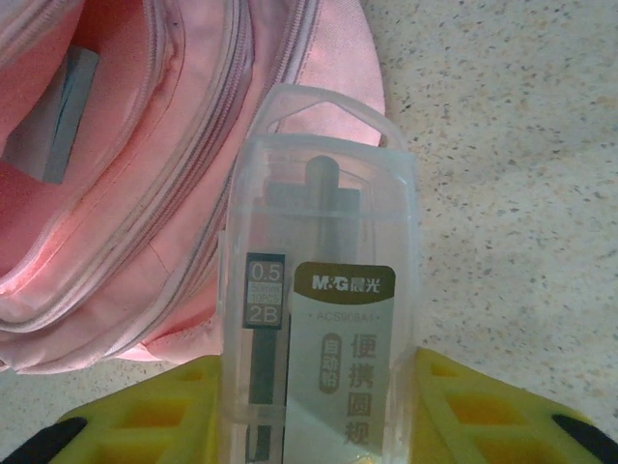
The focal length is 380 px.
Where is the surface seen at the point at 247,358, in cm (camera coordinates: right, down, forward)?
(-1.2, 2.4, 7.5)

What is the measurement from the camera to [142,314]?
0.623ft

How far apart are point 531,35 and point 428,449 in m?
0.214

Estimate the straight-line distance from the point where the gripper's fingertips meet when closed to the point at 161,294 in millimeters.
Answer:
116

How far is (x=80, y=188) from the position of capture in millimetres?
192

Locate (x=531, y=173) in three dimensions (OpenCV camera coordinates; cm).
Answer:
(11.1, -3.1, 18.8)

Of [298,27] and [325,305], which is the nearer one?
[325,305]

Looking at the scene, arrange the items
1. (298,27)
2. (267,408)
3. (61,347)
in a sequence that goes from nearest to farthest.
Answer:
(267,408) < (298,27) < (61,347)

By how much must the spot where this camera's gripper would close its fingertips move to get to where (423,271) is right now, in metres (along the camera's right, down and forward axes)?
(0.061, -0.015, 0.115)

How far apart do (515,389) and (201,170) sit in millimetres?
154

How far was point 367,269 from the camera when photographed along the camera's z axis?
7.6 centimetres

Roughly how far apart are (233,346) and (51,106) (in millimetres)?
190

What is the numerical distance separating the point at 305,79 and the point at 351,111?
0.026 m

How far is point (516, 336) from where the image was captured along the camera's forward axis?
0.185 metres

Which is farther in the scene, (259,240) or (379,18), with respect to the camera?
(379,18)

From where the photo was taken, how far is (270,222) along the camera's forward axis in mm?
79

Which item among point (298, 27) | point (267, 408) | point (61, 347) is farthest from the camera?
point (61, 347)

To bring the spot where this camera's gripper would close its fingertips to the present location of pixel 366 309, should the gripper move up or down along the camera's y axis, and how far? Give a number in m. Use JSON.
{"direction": "up", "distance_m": 0.020}

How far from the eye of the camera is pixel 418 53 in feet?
0.717

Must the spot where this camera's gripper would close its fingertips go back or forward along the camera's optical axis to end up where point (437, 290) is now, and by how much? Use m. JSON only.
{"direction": "forward", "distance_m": 0.110}

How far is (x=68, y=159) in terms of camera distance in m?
0.201

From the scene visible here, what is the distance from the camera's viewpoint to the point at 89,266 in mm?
195

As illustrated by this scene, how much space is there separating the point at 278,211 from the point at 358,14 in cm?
16.2

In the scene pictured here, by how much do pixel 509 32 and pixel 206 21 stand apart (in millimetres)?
156

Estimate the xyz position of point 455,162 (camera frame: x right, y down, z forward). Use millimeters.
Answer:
(79, -40, 205)

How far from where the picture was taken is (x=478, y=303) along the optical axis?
194mm

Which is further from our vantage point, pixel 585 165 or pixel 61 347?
pixel 61 347
